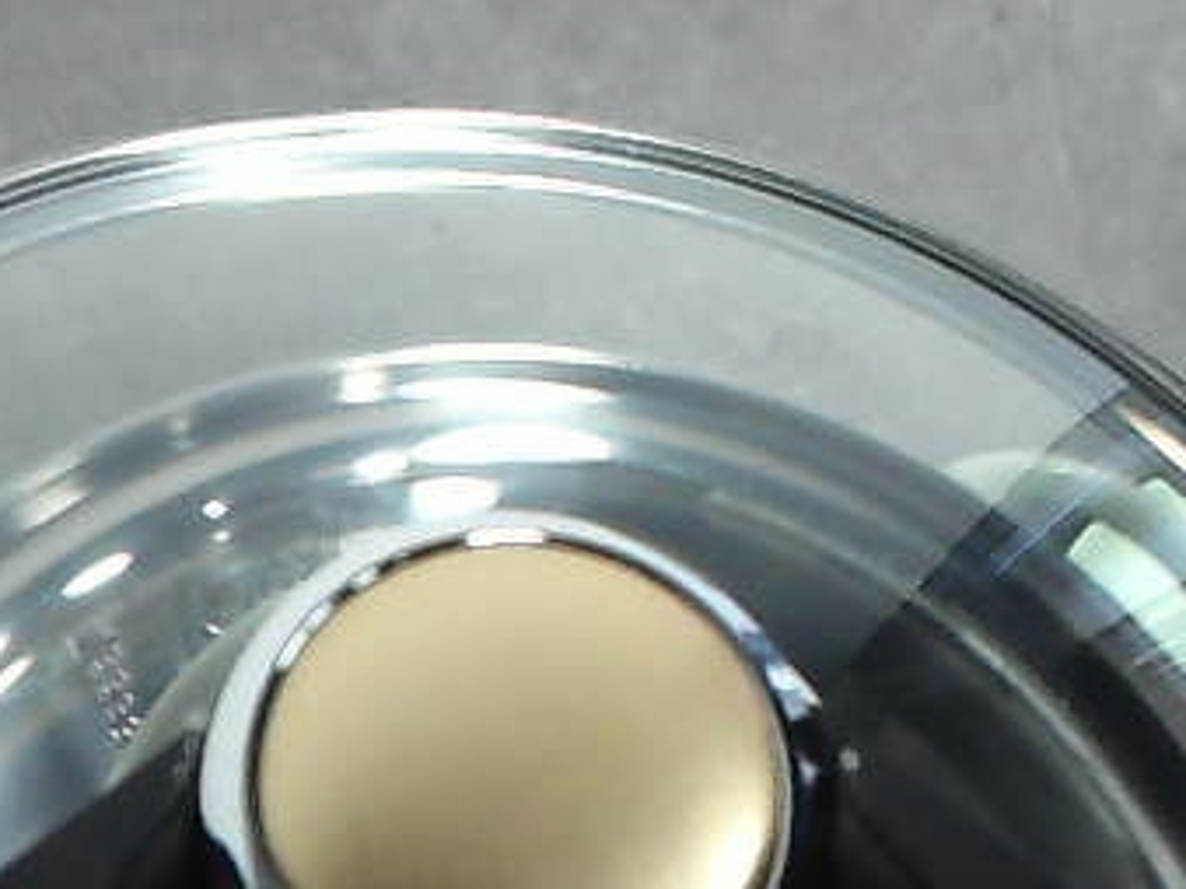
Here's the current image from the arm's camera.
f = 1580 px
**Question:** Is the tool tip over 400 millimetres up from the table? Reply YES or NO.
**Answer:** NO

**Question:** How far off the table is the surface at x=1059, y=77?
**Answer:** 0 millimetres

